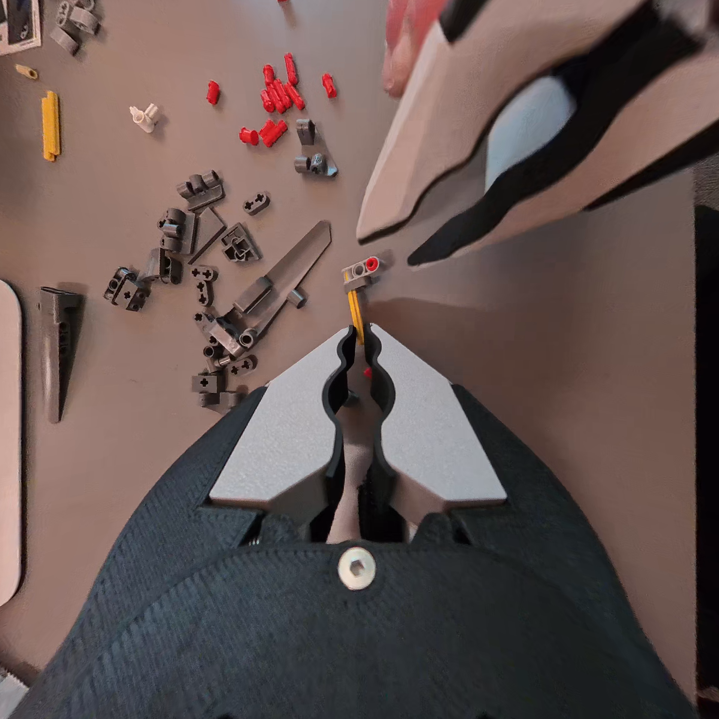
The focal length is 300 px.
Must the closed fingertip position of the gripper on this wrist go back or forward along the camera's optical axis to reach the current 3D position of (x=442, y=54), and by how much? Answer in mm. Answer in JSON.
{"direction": "back", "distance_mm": 82}

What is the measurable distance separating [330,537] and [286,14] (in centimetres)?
29.4

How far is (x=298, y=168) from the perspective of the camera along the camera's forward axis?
163 mm

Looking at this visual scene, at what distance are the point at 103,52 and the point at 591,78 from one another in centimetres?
27.8

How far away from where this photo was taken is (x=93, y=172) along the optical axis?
194 millimetres

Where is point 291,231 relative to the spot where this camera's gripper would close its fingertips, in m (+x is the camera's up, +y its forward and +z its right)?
(0.057, 0.019, -0.038)

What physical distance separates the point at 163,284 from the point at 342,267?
11.3 centimetres

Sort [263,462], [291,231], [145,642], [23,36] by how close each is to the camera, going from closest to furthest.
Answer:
[145,642]
[263,462]
[291,231]
[23,36]

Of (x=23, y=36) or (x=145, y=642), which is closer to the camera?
(x=145, y=642)

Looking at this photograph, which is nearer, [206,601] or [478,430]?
[206,601]

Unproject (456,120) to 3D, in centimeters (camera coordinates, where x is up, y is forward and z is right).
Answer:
(6.3, 7.9, 2.5)

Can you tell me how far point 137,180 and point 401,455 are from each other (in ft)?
0.760

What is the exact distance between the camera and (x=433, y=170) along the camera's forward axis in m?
0.090

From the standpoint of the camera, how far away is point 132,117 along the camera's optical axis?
18.0 cm

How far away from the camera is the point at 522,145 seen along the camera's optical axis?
10.9 cm

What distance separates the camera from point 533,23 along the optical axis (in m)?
0.064

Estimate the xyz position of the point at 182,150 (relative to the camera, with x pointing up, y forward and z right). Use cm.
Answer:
(12.7, 18.3, -10.7)

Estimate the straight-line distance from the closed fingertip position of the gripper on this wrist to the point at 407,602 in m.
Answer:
0.119

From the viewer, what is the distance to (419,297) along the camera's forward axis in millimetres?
158

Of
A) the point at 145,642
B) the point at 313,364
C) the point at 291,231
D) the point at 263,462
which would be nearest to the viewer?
the point at 145,642

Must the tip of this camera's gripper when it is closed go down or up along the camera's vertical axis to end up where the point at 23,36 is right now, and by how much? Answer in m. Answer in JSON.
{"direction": "up", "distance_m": 0.202}

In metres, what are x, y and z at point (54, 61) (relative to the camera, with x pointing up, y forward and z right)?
(0.197, 0.199, -0.202)

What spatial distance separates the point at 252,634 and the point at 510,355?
0.146 meters

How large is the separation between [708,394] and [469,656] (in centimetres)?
20.9

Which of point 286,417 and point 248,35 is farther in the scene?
point 248,35

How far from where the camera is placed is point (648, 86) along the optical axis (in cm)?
7.4

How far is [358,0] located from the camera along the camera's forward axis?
162 millimetres
